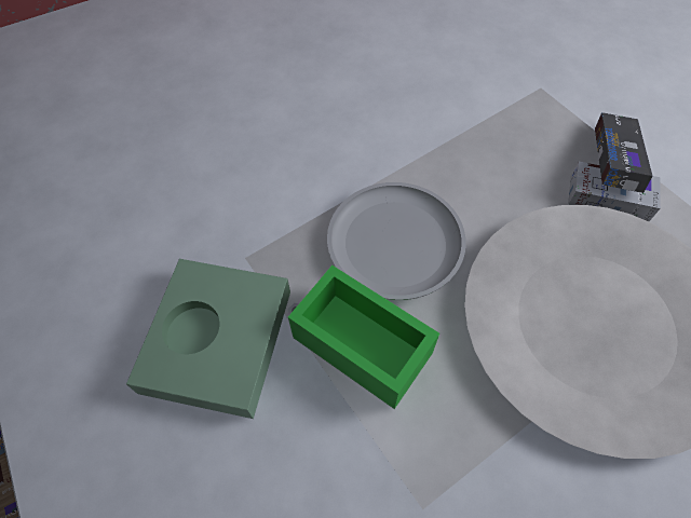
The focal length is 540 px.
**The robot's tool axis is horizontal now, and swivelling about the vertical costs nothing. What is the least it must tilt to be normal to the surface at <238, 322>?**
about 90°

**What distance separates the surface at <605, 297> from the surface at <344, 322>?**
about 26.1 cm

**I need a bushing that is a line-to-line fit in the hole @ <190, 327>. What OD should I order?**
about 5.3 cm

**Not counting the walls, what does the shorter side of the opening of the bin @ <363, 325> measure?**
about 4.8 cm

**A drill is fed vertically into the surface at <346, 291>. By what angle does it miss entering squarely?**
about 90°

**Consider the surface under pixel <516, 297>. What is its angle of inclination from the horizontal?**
about 15°

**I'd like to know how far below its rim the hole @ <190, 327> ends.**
about 1.6 cm

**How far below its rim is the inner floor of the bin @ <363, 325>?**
about 4.1 cm

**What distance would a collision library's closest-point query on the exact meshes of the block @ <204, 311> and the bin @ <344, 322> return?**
about 1.5 cm

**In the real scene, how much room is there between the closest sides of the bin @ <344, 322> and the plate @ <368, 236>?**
about 0.9 cm

